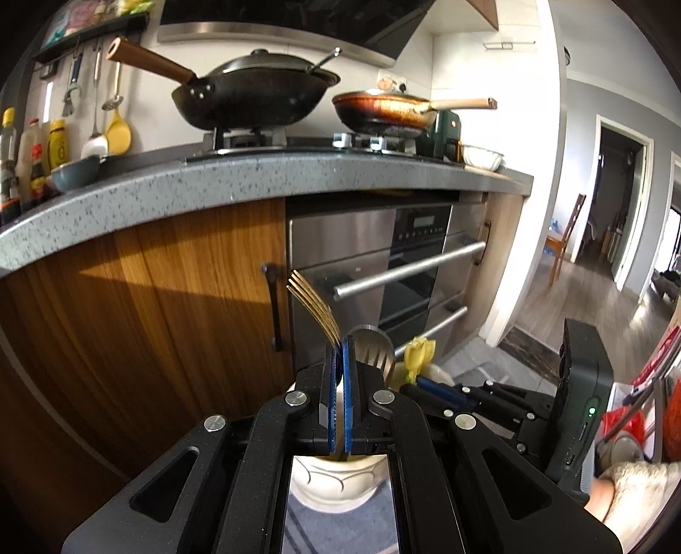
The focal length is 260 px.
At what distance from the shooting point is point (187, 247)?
0.262 m

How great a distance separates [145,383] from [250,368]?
0.178 meters

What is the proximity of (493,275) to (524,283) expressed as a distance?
21.9 centimetres

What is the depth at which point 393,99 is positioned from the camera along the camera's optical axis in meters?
0.532

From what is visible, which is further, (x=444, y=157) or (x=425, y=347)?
(x=444, y=157)

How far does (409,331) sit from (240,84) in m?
0.671

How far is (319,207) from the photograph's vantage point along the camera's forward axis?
37.5 cm

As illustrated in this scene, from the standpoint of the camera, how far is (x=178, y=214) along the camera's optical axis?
23.8 centimetres

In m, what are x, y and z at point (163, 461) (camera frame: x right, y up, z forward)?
(-0.047, -0.048, 0.045)

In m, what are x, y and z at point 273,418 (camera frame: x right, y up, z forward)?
(-0.020, -0.040, 0.068)

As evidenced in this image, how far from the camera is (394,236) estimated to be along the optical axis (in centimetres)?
46.6

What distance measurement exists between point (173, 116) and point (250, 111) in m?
0.395

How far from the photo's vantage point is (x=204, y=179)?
21.7 cm

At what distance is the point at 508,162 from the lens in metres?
0.867

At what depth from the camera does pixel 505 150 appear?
85.6 cm

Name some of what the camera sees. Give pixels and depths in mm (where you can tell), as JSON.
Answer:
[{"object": "grey countertop", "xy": [256, 179], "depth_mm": 250}, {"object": "frying pan", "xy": [383, 111], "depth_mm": 559}, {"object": "cream ceramic holder", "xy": [336, 482], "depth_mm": 138}, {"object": "wooden cabinet", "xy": [149, 298], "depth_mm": 253}, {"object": "gold fork", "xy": [313, 307]}, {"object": "doorway", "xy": [613, 205]}]

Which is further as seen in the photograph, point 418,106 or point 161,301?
point 418,106

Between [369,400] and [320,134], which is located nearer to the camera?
[369,400]
